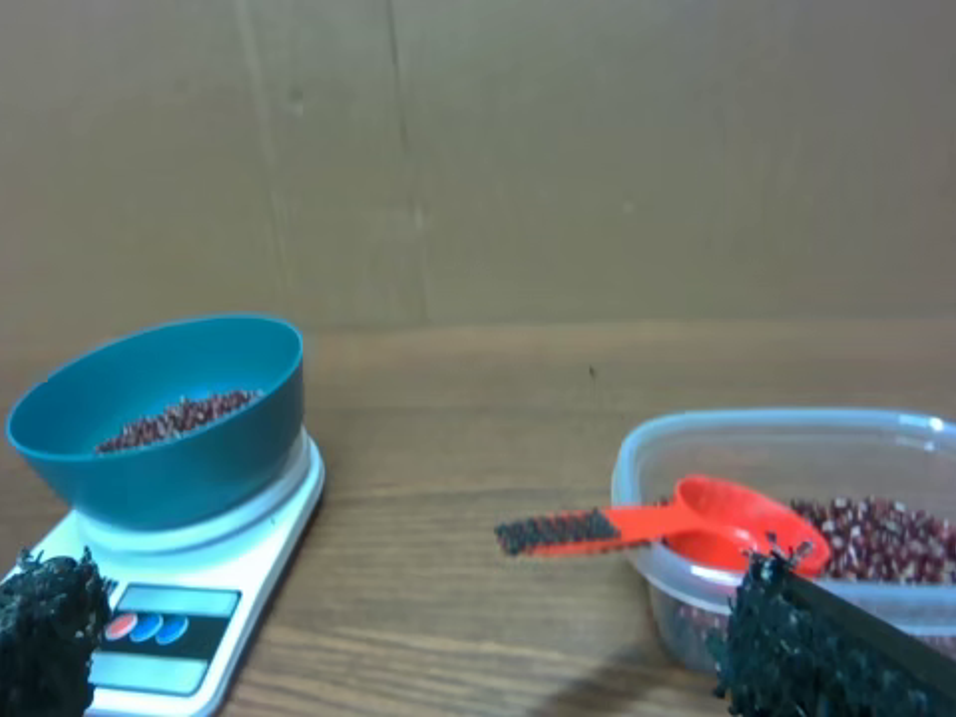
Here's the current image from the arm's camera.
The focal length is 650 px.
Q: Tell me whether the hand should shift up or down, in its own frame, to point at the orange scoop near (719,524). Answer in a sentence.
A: In gripper coordinates, pointing straight at the orange scoop near (719,524) requires the gripper to move down.
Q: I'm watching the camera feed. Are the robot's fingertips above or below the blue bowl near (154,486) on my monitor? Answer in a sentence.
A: The robot's fingertips appear below the blue bowl near (154,486) in the picture.
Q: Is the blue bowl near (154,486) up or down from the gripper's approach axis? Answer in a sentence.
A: To aim directly at the blue bowl near (154,486), the end effector must shift, in its own frame, down.
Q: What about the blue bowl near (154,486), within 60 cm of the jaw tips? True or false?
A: true
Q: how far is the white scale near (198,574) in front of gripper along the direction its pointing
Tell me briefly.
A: Looks like 18.7 cm.
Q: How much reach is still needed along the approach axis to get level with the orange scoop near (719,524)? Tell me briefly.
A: Approximately 15.5 cm.
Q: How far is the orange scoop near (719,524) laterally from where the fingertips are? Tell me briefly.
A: Roughly 12.9 cm right for the orange scoop near (719,524).
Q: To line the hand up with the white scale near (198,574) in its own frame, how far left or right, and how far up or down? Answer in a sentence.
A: The alignment correction needed for the white scale near (198,574) in the gripper's frame is 12.0 cm left and 17.4 cm down.
